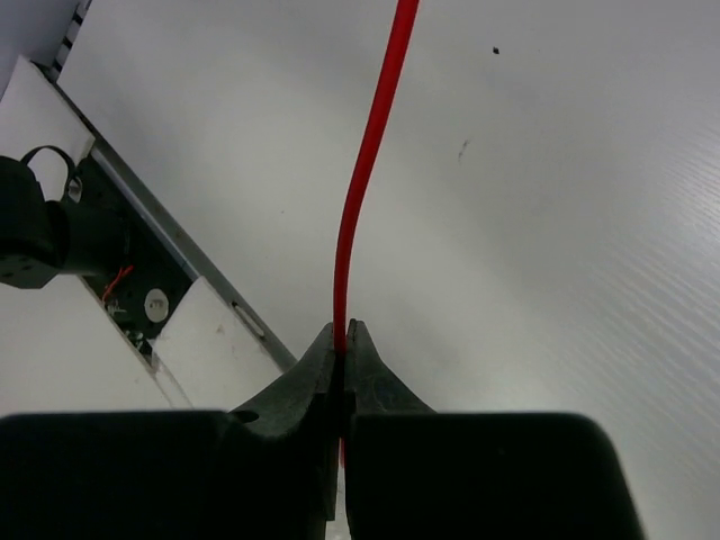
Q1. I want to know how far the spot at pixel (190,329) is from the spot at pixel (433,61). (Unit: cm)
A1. 27.4cm

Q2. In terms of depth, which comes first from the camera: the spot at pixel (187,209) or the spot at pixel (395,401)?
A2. the spot at pixel (395,401)

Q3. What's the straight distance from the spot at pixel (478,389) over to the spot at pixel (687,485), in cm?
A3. 10.7cm

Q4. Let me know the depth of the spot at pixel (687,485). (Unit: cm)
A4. 21.2cm

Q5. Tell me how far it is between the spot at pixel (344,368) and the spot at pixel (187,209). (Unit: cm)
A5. 32.0cm

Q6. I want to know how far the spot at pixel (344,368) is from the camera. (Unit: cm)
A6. 10.2cm

